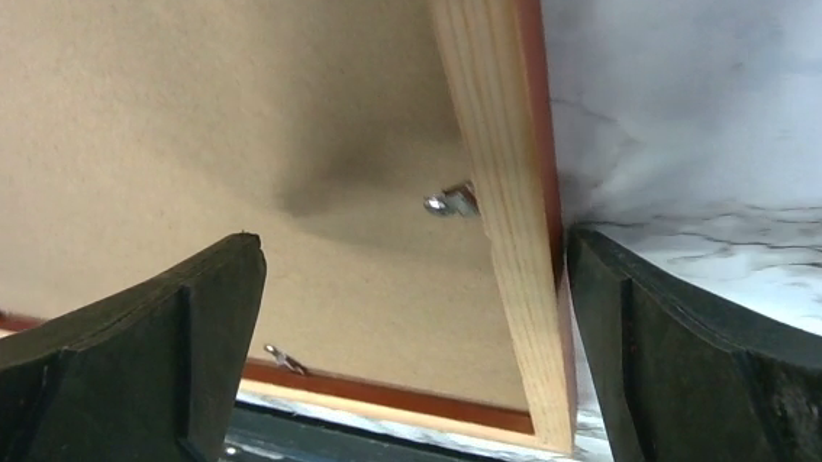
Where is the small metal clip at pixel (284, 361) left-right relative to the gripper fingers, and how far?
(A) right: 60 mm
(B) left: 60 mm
(B)
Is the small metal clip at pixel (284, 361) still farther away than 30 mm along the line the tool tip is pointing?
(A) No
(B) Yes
(A)
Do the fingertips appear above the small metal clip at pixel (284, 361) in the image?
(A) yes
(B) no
(A)
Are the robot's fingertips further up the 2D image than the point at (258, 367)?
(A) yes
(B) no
(A)
